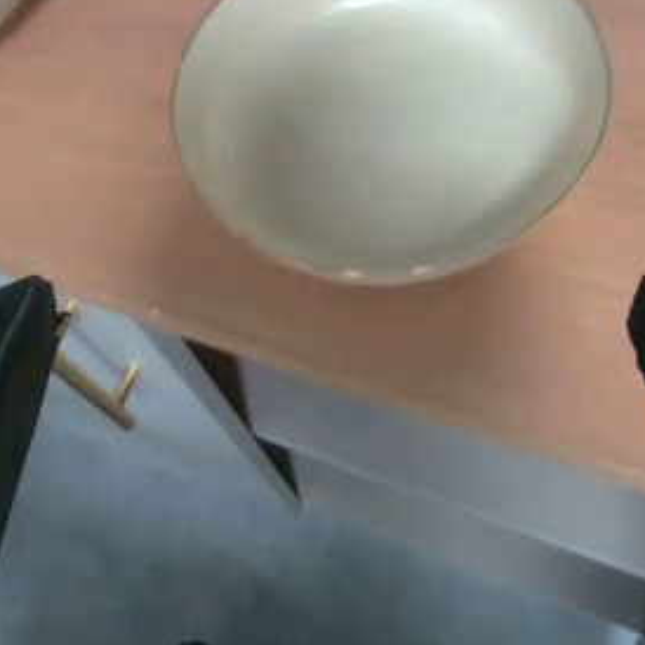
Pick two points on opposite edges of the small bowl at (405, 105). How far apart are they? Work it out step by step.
True size ≈ 15.1 cm
Endpoints: (175, 105), (608, 105)
Size in the image = 608 - 175 = 433 px
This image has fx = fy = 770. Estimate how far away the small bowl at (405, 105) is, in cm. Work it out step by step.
Distance from the camera = focal length · true size / size in the image = 770 · 15.1 / 433 = 26.9 cm
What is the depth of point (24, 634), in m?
1.02
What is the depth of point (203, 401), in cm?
49.6
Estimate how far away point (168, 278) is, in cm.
28.6
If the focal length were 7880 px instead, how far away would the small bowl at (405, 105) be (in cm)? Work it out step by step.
Distance from the camera = focal length · true size / size in the image = 7880 · 15.1 / 433 = 274.8 cm
